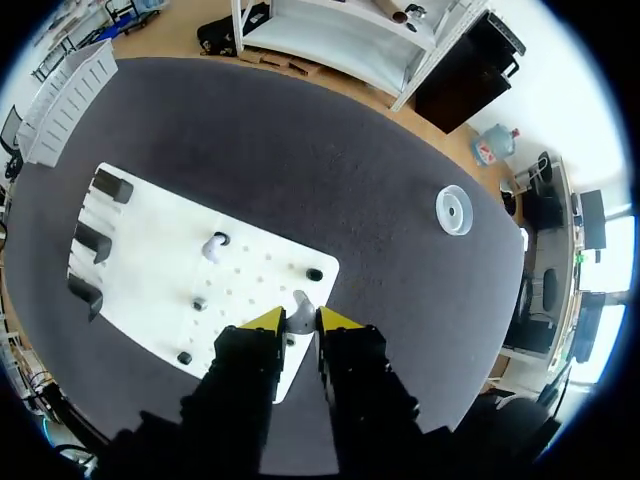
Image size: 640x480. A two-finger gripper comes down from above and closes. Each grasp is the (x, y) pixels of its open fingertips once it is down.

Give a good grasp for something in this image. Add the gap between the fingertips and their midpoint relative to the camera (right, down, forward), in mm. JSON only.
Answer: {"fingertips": [[201, 240], [237, 252]], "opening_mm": 32, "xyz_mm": [-71, 10, 159]}

